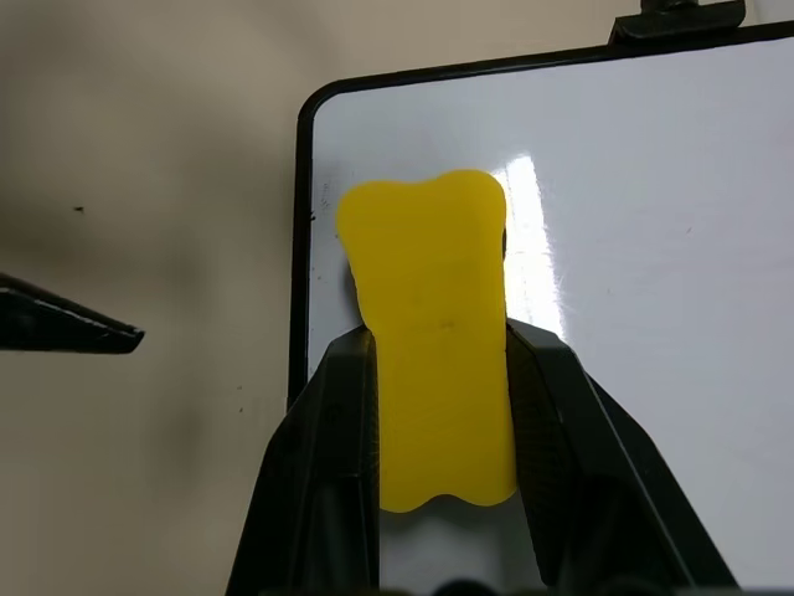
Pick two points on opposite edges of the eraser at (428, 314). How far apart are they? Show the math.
Physical span ≈ 6.0 cm
Endpoints: (418, 182), (442, 494)
Span in pixels = √((442 − 418)² + (494 − 182)²) = 313 px
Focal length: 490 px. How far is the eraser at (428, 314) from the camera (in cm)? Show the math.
Distance = focal length × physical span ÷ span in pixels = 490 × 6.0 ÷ 313 = 9.4 cm
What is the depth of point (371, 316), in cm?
9.6
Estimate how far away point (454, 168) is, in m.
0.13
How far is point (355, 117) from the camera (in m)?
0.14
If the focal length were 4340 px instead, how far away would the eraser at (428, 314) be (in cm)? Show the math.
Distance = focal length × physical span ÷ span in pixels = 4340 × 6.0 ÷ 313 = 83.2 cm
